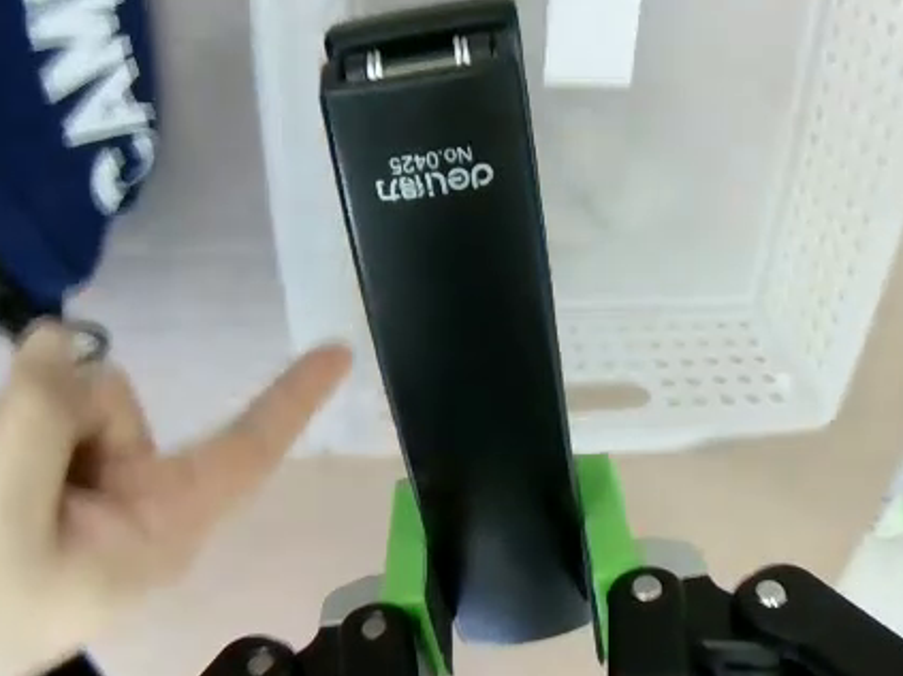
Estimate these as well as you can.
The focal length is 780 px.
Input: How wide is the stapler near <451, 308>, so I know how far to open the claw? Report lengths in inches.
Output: 1.0 in
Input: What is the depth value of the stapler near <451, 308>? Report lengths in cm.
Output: 10.9 cm
